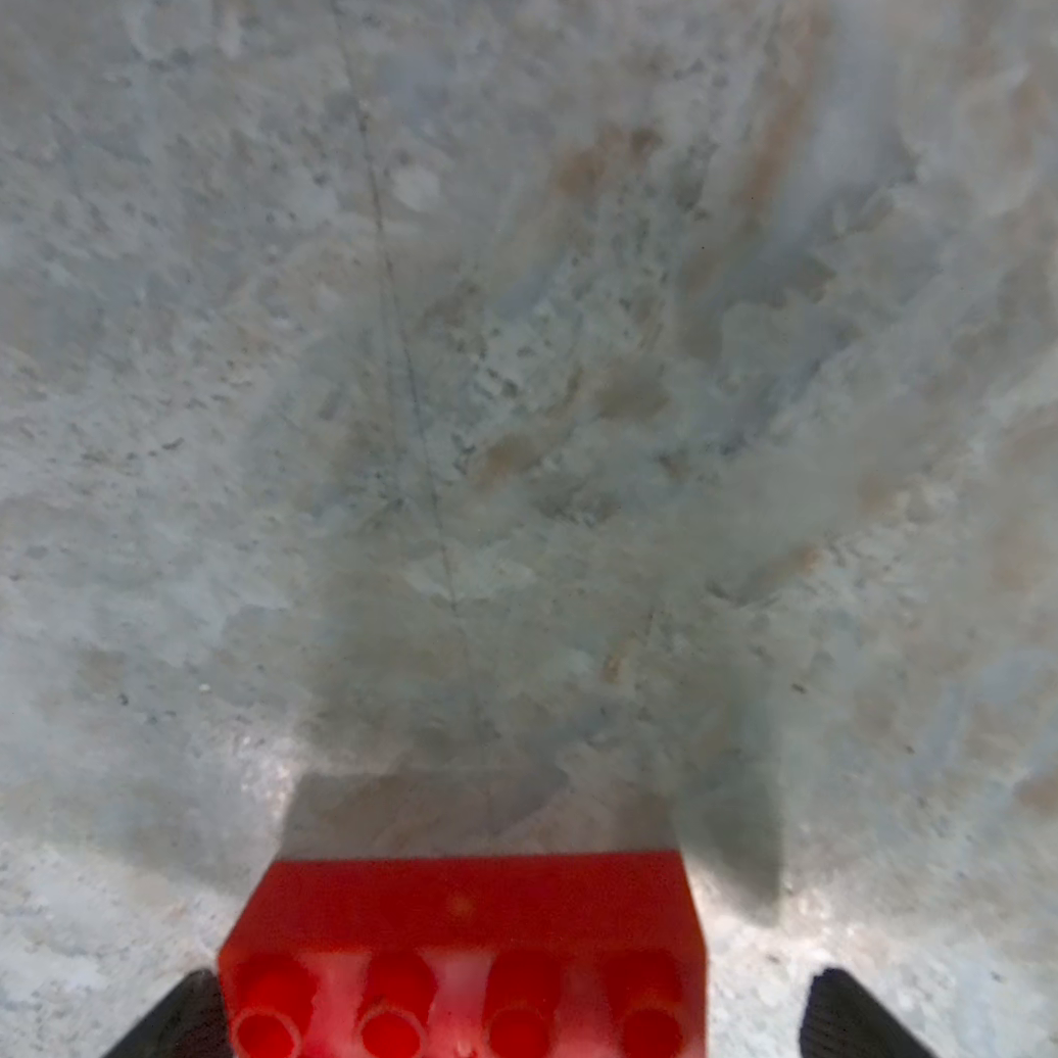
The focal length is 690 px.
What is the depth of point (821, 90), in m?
0.078
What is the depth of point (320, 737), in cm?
10.2
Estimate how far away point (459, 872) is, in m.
0.102
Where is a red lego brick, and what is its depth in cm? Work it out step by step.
Position in the image: (455, 999)
Opposite edges: (229, 1011), (705, 1011)
Apparent size = 705 - 229 = 476 px
Real size: about 5.9 cm
Depth = focal length * real size / apparent size = 690 * 5.9 / 476 = 8.6 cm
